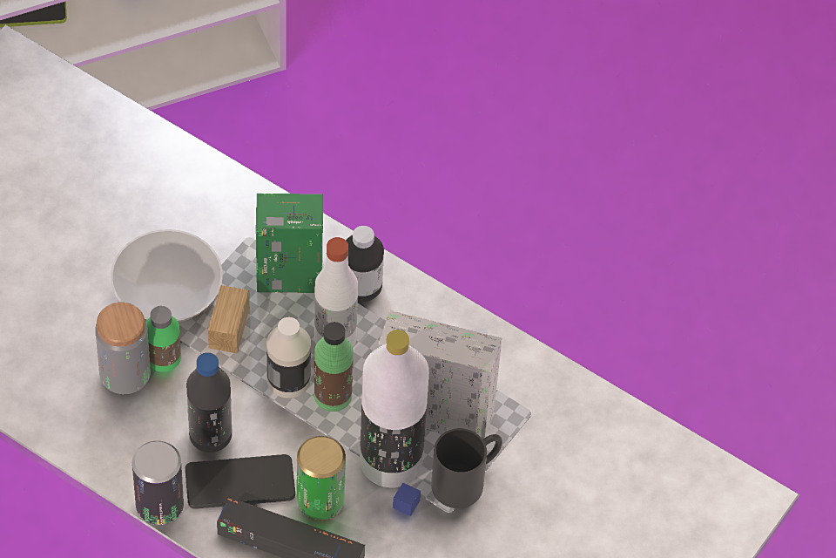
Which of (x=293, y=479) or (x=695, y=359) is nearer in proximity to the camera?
(x=293, y=479)

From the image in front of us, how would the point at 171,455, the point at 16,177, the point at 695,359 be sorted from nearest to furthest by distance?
the point at 171,455
the point at 16,177
the point at 695,359

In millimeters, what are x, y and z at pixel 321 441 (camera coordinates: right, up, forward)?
(-130, -219, 4031)

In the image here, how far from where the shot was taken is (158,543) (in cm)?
481.4

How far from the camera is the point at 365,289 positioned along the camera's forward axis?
427.8cm

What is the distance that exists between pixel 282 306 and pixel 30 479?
78.1 cm

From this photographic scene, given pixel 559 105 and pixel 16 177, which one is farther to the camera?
pixel 559 105

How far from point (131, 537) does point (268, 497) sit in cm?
76.2

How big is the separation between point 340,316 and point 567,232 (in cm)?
109.0

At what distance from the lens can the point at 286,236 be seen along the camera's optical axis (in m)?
4.189

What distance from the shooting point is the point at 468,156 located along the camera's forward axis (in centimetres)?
526.8

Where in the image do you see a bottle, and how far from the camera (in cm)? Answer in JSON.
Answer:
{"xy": [333, 369], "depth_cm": 410.5}

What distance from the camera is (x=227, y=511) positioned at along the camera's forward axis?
4.062 metres

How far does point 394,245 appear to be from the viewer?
5156 mm

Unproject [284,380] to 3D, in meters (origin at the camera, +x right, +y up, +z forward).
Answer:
(-0.187, -0.142, 4.170)

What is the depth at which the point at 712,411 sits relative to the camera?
16.371ft

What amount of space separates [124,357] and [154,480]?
21.3 cm

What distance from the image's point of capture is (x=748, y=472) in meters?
4.169
